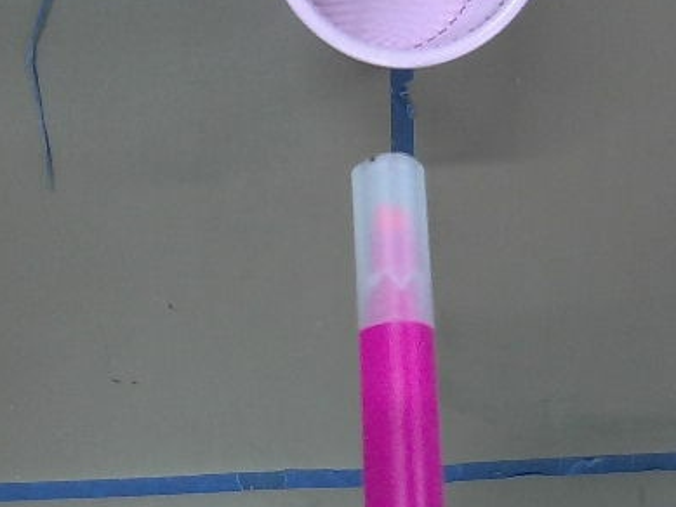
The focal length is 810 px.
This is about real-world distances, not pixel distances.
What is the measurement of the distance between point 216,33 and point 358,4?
0.061m

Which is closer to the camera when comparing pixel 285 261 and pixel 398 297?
pixel 398 297

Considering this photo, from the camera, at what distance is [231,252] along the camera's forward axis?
1.212ft

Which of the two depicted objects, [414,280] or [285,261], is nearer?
[414,280]

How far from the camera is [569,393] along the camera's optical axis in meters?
0.387

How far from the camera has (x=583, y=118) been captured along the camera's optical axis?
14.11 inches

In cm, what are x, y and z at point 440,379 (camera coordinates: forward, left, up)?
(38.4, -4.9, -6.1)

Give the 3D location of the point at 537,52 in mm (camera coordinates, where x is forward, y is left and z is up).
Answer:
(352, -85, 85)

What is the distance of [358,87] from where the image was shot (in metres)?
0.354

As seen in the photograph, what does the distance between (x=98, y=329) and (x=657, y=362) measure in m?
0.266

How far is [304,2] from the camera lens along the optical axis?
0.837 ft

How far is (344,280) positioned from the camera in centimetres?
37.3

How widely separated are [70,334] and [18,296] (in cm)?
2.9

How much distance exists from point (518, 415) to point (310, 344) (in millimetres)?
108

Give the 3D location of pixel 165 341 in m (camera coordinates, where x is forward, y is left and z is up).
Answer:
(0.378, 0.081, -0.041)

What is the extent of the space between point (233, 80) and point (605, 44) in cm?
16.0

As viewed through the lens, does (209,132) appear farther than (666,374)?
No

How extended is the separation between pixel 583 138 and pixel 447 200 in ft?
0.213

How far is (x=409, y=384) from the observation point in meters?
0.153

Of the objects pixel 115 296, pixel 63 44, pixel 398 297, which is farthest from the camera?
pixel 115 296

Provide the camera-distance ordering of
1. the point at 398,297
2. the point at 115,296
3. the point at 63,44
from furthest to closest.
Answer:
1. the point at 115,296
2. the point at 63,44
3. the point at 398,297

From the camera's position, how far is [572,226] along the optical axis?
36.9cm

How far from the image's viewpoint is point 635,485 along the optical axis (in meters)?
0.399
